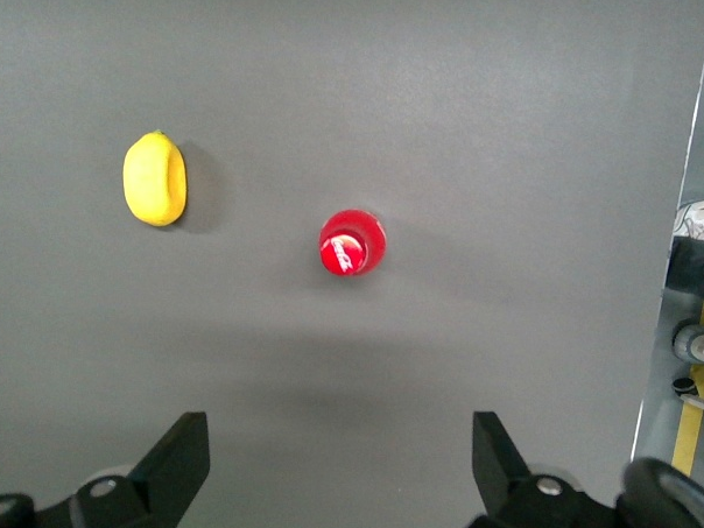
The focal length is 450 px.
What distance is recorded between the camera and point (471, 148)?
42.7 centimetres

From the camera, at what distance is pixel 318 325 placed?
0.461 metres

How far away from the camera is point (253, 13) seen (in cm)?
42.5

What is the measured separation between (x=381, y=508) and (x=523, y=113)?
0.436 metres

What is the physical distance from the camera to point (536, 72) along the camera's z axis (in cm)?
41.4

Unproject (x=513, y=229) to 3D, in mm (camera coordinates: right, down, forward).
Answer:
(158, -34, 435)

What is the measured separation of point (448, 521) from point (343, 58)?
0.493 m

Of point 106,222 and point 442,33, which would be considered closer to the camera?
point 442,33

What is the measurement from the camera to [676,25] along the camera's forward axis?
1.319ft

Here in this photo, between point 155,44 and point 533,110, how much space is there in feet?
1.202

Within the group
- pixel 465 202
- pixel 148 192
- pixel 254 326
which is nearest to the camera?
pixel 148 192

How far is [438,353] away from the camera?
457 millimetres

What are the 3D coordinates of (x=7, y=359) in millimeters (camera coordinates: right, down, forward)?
(-372, 103, 489)

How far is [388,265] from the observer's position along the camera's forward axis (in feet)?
1.469

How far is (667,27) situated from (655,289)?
0.246m

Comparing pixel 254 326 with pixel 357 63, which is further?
pixel 254 326

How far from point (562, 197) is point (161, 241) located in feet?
1.314

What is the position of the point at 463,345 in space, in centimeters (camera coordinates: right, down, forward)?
(11.4, 8.3, 45.4)

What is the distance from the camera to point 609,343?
445 mm

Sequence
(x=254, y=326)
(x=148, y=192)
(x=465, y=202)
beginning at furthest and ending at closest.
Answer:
(x=254, y=326) > (x=465, y=202) > (x=148, y=192)

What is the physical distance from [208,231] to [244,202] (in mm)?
48

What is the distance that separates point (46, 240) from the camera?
469mm
